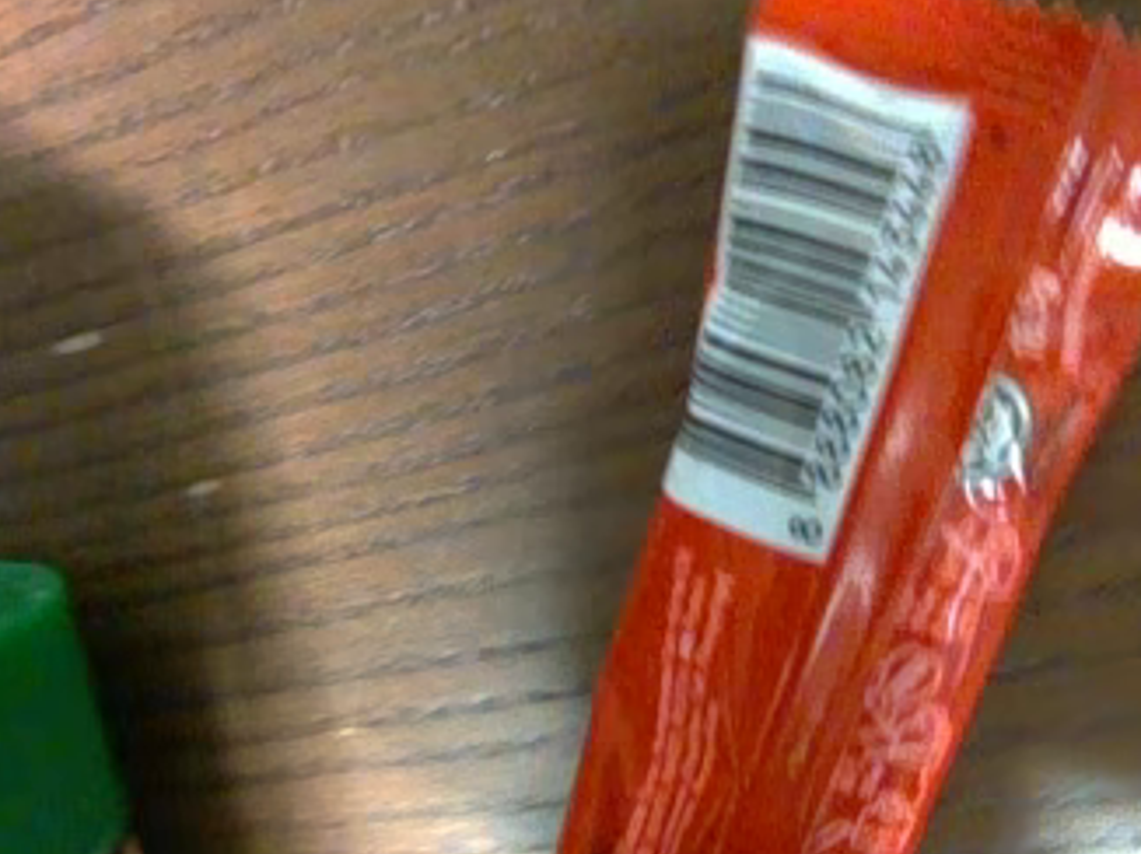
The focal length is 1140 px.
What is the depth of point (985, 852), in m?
0.096
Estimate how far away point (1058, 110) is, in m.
0.076
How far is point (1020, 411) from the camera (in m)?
0.082
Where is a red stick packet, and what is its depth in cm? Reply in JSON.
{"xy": [978, 138], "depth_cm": 7.7}
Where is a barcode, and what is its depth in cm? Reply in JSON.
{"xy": [848, 145], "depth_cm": 7.9}
